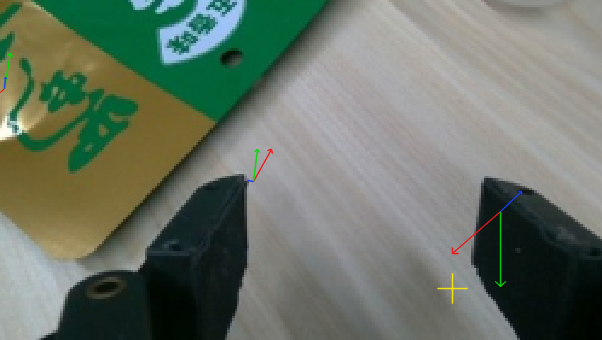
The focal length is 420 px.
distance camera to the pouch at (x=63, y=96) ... 14 centimeters
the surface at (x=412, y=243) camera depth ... 12 centimeters
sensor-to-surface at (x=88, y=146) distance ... 14 centimeters
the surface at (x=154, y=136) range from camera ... 14 centimeters
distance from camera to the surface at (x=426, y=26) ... 16 centimeters
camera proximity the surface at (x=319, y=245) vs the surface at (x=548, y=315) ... The surface at (x=548, y=315)
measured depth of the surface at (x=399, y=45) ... 16 centimeters
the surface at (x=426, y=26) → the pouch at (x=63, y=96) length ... 13 centimeters
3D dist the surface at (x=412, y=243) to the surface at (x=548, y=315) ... 6 centimeters
